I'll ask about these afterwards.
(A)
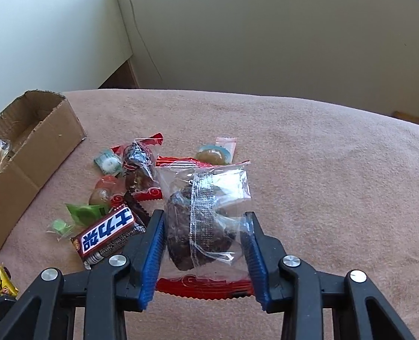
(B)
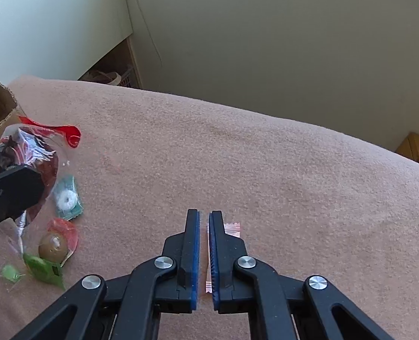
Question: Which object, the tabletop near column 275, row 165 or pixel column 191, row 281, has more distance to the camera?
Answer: the tabletop near column 275, row 165

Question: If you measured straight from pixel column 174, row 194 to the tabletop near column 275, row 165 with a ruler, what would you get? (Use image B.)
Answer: approximately 8.3 centimeters

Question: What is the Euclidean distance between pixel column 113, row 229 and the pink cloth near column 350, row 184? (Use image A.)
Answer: approximately 21.6 centimeters

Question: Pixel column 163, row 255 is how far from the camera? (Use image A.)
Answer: approximately 9.9 centimeters

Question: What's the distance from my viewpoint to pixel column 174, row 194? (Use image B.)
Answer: approximately 17.2 centimeters

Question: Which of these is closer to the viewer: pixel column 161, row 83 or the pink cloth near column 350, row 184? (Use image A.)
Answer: the pink cloth near column 350, row 184

